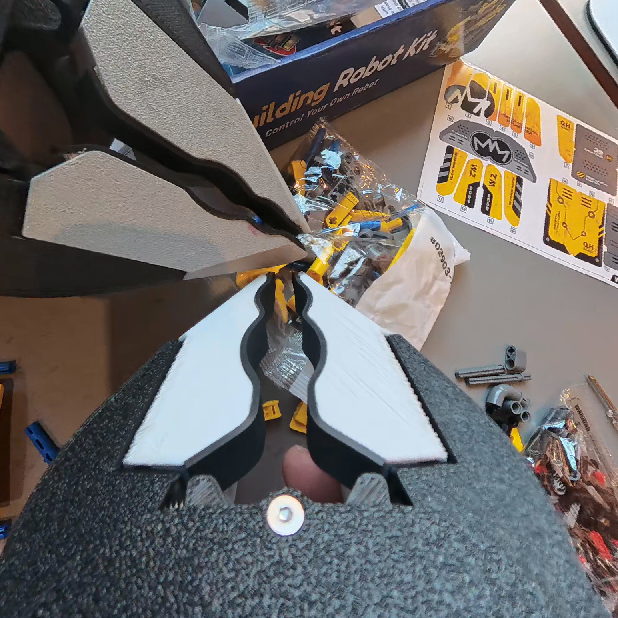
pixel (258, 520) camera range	5.0 centimetres
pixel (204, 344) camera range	9.2 centimetres
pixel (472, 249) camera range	21.8 centimetres
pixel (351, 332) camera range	10.0 centimetres
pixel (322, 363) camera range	9.0 centimetres
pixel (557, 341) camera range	22.3 centimetres
